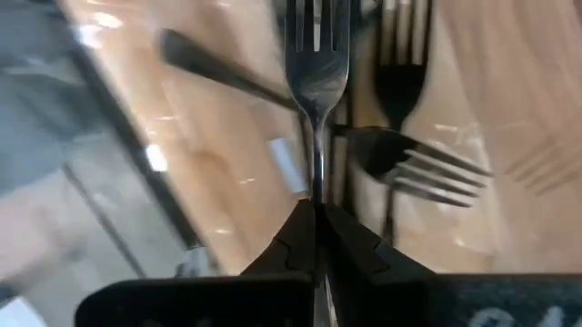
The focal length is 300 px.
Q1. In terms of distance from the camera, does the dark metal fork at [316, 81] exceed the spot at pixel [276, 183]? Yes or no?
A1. No.

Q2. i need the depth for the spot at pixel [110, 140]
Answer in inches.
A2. 8.0 inches.

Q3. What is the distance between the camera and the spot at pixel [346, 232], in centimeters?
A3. 7.9 centimeters.

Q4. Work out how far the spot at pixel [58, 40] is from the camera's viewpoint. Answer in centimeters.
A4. 18.6 centimeters.

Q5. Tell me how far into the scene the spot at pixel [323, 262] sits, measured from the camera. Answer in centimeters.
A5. 9.4 centimeters.

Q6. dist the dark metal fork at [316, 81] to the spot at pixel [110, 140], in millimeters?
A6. 169 millimeters.

